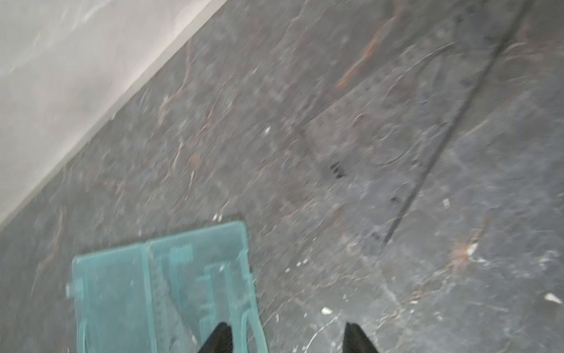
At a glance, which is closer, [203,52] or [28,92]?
[203,52]

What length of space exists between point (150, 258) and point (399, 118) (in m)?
0.330

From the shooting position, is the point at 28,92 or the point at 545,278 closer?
the point at 545,278

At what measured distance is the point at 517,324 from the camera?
0.553ft

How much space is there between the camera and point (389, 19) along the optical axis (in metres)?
0.230

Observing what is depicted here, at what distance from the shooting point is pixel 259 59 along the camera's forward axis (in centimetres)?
28.6

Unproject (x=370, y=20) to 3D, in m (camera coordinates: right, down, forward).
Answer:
(0.083, -0.134, 0.237)

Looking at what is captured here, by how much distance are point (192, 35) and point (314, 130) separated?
0.210 metres

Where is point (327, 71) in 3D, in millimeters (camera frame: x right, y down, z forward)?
(46, -95, 250)

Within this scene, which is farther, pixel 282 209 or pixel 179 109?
pixel 179 109

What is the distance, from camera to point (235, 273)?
0.885 feet

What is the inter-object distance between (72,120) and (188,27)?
23.7cm

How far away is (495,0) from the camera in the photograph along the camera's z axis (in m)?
0.197

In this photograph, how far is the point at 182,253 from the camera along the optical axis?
304mm

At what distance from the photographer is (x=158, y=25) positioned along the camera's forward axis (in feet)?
1.089

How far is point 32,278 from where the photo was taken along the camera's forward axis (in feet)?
1.455

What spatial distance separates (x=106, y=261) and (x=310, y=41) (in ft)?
1.260

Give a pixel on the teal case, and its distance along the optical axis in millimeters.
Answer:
[114, 315], 346 millimeters
